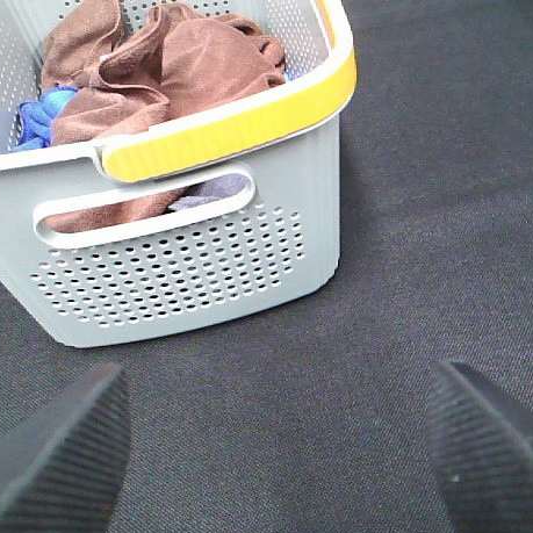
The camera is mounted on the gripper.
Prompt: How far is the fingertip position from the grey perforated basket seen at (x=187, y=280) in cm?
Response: about 26.3 centimetres

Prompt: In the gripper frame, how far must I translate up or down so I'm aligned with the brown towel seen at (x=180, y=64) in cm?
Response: up: 4.8 centimetres

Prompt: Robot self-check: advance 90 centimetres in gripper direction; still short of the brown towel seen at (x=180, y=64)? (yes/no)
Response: no

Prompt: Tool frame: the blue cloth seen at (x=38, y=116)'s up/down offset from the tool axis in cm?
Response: up: 0.7 centimetres

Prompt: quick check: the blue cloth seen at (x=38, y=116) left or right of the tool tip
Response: left

